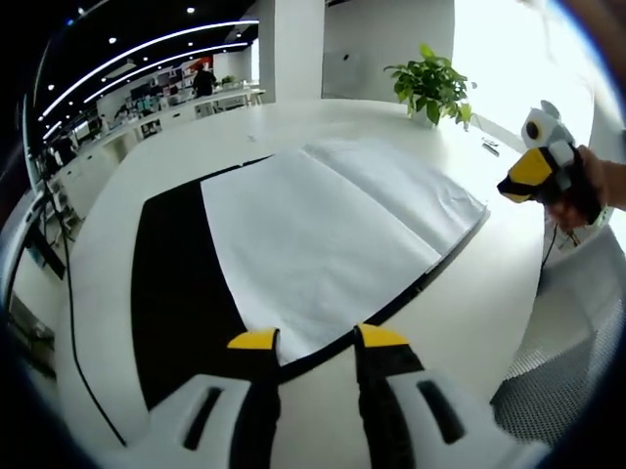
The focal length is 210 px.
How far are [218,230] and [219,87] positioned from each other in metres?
4.878

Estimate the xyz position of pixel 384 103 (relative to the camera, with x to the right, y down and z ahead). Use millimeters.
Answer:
(469, -887, 1123)

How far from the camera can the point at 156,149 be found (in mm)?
470

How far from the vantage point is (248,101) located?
2.856 metres

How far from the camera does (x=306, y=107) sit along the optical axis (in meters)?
0.748

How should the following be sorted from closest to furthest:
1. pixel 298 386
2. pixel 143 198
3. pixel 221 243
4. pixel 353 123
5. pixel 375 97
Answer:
pixel 298 386, pixel 221 243, pixel 143 198, pixel 353 123, pixel 375 97

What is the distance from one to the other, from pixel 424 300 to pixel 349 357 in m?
0.083

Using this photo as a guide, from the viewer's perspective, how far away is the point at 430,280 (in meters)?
0.170

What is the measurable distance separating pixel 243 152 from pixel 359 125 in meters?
0.361

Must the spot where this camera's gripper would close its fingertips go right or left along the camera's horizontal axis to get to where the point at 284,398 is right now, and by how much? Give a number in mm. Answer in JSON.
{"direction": "left", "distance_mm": 24}

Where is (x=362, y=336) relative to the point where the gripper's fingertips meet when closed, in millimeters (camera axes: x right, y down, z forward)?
(20, -7, -22)

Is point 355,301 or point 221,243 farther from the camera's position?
point 221,243

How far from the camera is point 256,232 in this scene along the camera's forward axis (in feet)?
0.681

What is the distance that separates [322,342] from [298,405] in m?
0.050

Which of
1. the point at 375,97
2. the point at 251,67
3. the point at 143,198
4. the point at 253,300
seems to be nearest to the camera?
the point at 253,300

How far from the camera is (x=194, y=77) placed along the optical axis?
2.870 meters

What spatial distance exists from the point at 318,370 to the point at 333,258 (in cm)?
9.7

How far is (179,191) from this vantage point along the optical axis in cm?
27.2

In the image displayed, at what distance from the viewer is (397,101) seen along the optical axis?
2.159m

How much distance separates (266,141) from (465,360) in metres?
0.496

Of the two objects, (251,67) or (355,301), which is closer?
(355,301)

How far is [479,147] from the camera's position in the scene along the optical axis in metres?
0.627

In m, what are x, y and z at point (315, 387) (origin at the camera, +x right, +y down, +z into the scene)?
(0.000, 0.102, 0.110)

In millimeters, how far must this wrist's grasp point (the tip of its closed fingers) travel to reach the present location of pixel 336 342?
28

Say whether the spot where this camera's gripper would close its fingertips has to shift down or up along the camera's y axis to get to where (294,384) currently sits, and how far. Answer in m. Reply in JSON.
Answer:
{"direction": "down", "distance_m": 0.042}

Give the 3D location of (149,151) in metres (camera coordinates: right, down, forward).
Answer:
(-0.546, -0.273, 0.471)

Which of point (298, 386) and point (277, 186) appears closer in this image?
point (298, 386)
